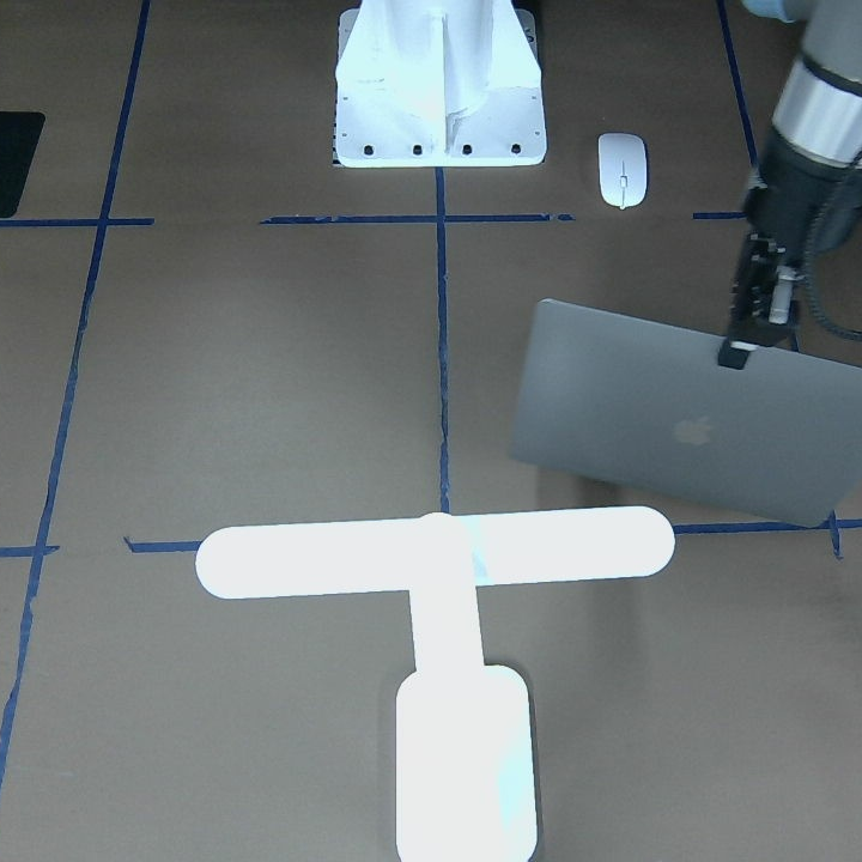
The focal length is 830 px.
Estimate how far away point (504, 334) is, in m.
0.93
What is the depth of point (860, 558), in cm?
84.6
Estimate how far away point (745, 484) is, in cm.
74.5
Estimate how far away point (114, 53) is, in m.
1.08
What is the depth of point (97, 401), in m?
0.88
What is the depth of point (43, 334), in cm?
91.5
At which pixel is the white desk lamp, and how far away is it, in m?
(465, 782), 0.425 m
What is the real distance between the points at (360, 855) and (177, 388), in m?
0.50
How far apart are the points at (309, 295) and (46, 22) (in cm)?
57.0
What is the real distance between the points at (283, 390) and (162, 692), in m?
0.32
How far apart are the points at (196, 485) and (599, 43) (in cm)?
78.8
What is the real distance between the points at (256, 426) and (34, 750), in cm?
35.9
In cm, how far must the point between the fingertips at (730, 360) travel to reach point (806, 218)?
15.4
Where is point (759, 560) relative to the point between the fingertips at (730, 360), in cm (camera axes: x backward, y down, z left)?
-20.2, 18.5, -8.5
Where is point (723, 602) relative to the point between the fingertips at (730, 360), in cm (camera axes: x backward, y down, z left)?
-17.7, 22.3, -4.2
